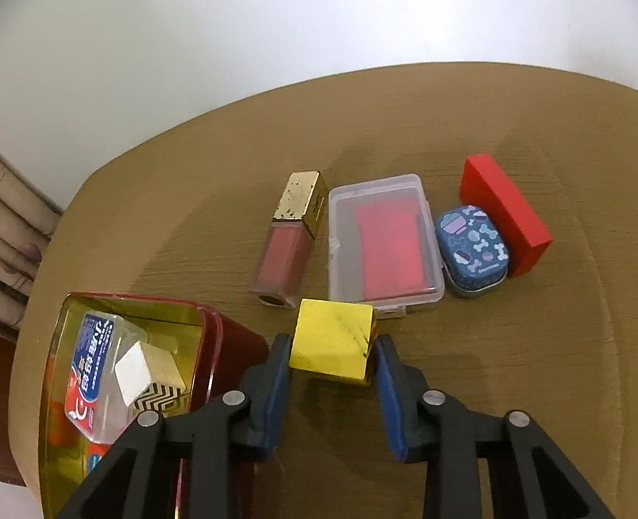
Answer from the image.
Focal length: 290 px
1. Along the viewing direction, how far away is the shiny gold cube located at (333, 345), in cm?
10.9 cm
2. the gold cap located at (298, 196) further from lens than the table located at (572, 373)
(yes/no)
Yes
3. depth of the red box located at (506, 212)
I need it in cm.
12.4 cm
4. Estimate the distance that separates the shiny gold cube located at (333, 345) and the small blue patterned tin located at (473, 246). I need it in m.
0.086 m
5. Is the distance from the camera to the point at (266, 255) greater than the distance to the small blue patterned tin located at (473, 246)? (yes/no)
Yes
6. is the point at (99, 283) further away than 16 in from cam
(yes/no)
No
